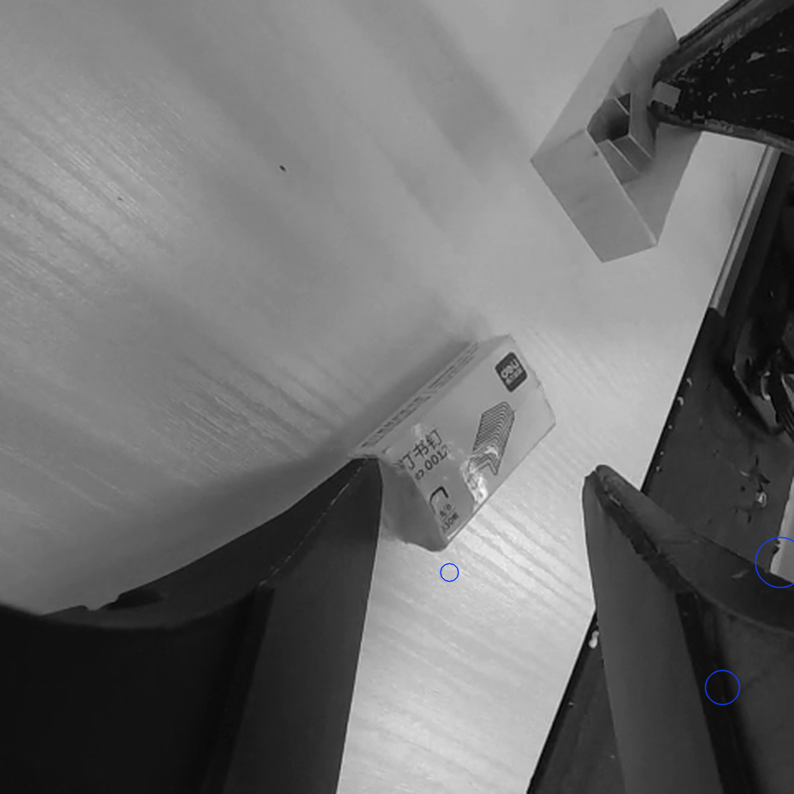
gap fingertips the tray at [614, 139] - 8.4 cm
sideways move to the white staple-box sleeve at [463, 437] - 0.4 cm left
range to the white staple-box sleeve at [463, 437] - 15.9 cm
